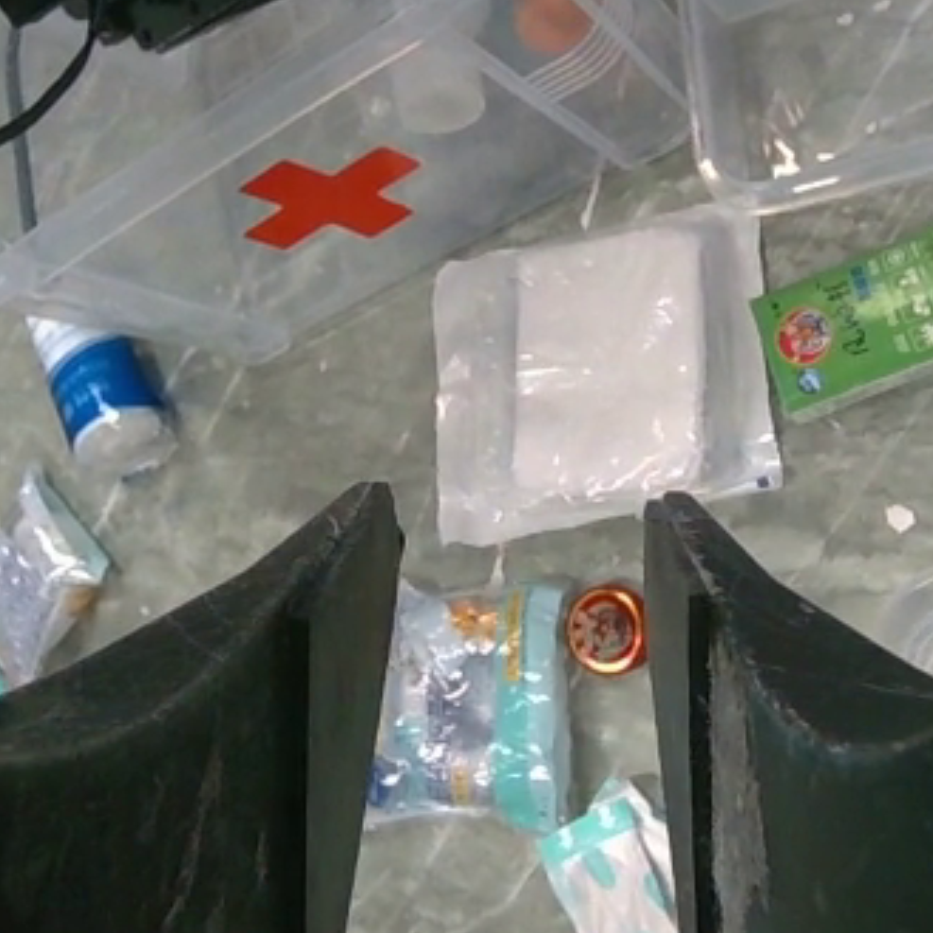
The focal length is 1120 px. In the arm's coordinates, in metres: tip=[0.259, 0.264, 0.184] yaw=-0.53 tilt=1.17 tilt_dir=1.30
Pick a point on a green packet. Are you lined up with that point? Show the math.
Green packet: pixel (872, 321)
Spot straight below the gripper: (882, 562)
Offset right in the image ≈ 0.007 m
Offset up in the image ≈ 0.060 m
Image right, in the arm's axes = (cos(yaw), sin(yaw)) = (cos(-0.53), sin(-0.53)) = (0.863, -0.506)
Image up, in the arm's axes = (-sin(yaw), cos(yaw)) = (0.506, 0.863)
Move = offset right × image right + offset up × image up = 0.007 × (0.863, -0.506) + 0.060 × (0.506, 0.863) = (0.036, 0.048) m
New position = tip + move = (0.259, 0.264) + (0.036, 0.048) = (0.295, 0.312) m
Length of the move = √(0.036² + 0.048²) = 0.060 m
Lined up (within 0.02 m)? 0.060 ≥ 0.02, so no
